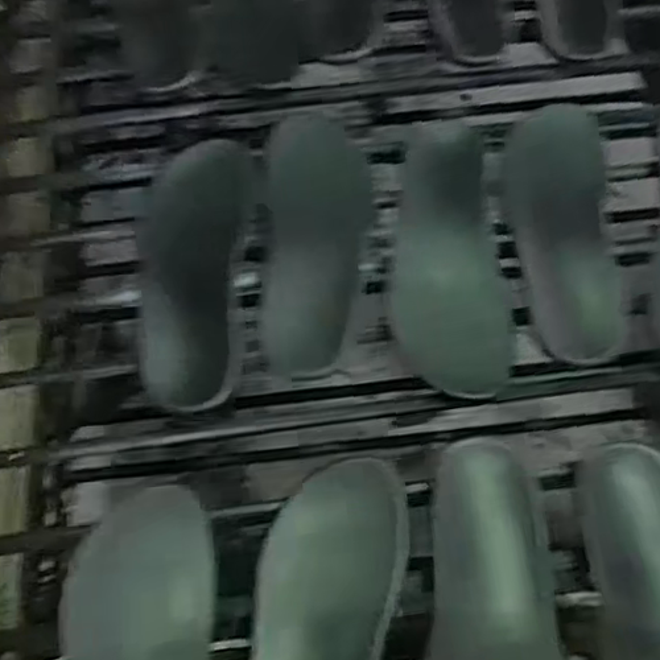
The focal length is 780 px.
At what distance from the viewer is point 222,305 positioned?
0.60 meters

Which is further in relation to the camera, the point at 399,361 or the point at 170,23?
the point at 170,23

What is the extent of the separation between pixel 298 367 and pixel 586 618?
262 mm

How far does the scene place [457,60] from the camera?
766 mm

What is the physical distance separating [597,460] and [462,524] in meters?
0.10

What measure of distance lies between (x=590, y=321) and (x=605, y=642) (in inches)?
8.79

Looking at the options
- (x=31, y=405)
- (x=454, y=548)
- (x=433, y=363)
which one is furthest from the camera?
(x=31, y=405)

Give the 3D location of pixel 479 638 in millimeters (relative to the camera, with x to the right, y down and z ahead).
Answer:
(95, 195, 491)

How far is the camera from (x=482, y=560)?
50.2cm

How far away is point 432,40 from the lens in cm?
77.4

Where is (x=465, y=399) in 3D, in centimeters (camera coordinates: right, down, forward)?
(10.4, 5.3, 59.6)

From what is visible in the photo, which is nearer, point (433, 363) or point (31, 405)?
point (433, 363)

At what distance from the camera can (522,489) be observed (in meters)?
0.53

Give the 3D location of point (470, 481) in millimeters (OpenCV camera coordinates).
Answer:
(94, 101, 518)

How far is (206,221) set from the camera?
635mm

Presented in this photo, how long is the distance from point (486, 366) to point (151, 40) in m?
0.46

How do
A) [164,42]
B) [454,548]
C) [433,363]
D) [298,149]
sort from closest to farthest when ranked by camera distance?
[454,548], [433,363], [298,149], [164,42]

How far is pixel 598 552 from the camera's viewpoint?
1.690 ft

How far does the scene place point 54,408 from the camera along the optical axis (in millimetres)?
867

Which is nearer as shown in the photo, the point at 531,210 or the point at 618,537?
the point at 618,537

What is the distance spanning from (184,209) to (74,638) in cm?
33.1

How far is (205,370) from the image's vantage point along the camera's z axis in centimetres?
58.2

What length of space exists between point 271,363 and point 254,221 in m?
0.13
